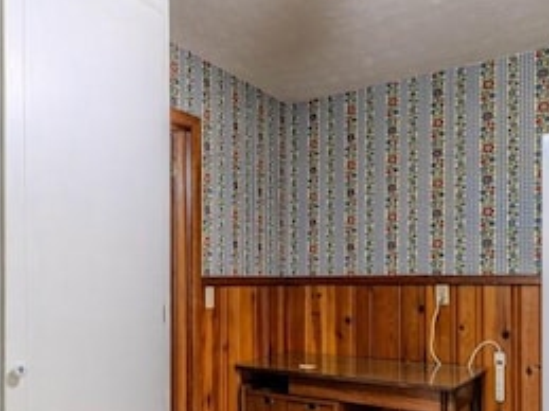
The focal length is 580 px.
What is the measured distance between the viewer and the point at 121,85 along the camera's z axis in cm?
178

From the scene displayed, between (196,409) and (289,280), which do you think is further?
(289,280)

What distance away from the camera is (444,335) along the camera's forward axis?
326 centimetres

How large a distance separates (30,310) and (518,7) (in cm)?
245

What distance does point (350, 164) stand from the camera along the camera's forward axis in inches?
148

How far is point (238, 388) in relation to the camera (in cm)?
321

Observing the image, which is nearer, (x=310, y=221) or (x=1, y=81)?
(x=1, y=81)

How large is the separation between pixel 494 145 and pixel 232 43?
152 centimetres

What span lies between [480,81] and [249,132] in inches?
52.2

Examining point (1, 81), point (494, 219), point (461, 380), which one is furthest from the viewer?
point (494, 219)

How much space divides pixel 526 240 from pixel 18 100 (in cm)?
265

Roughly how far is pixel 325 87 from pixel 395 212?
34.8 inches

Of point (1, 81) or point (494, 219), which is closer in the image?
point (1, 81)

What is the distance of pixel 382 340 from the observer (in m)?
3.44

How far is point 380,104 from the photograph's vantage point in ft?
12.2

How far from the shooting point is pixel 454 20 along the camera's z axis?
9.52 ft

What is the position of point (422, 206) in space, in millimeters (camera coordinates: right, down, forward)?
(852, 33, 3479)

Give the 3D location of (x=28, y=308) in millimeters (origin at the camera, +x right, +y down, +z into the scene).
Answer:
(-624, 263, 1406)

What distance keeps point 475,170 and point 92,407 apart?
2.55 m

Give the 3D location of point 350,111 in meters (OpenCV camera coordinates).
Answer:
(0.46, -0.55, 3.81)

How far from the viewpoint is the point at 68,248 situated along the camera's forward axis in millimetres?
1538

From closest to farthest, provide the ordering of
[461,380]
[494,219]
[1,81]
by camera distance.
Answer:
1. [1,81]
2. [461,380]
3. [494,219]

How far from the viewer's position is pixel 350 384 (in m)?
2.85
